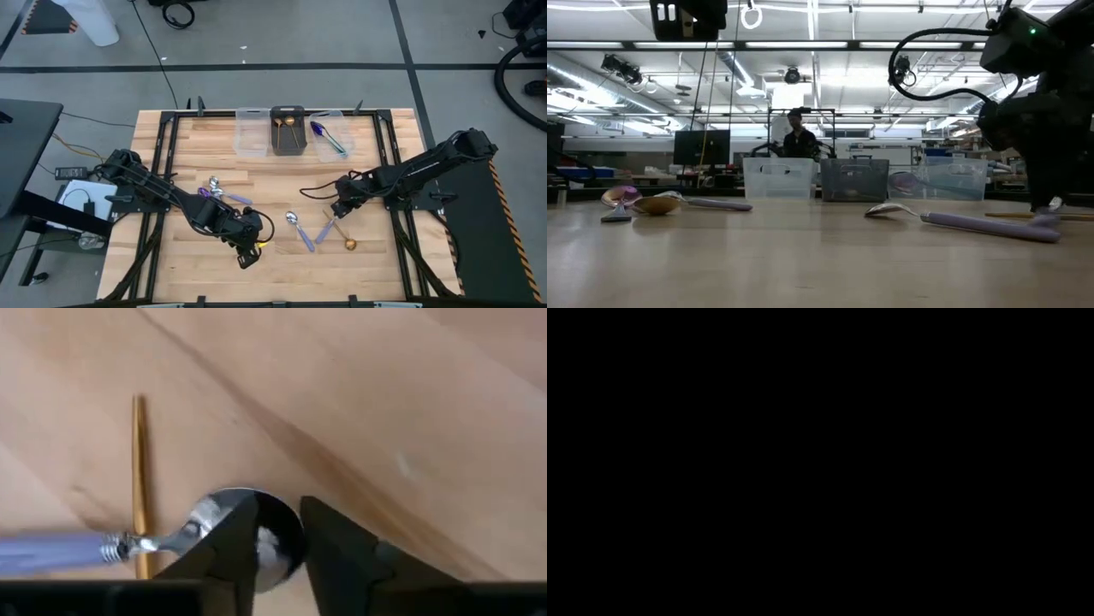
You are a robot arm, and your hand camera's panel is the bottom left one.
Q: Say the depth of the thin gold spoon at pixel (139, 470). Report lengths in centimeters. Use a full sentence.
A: The z-distance from the camera to the thin gold spoon at pixel (139, 470) is 12.9 cm.
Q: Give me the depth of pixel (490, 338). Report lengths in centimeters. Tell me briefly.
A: Pixel (490, 338) lies at roughly 8.9 cm from the camera.
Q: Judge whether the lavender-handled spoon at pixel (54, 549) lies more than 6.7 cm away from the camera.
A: yep
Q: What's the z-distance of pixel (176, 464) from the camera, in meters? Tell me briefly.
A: The range from the camera to pixel (176, 464) is 0.125 m.
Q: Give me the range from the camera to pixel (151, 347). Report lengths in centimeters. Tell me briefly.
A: Looking through the camera, pixel (151, 347) is about 11.7 cm away.
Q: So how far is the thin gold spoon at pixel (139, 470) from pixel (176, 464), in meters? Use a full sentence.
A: The actual distance between the thin gold spoon at pixel (139, 470) and pixel (176, 464) is close to 0.016 m.
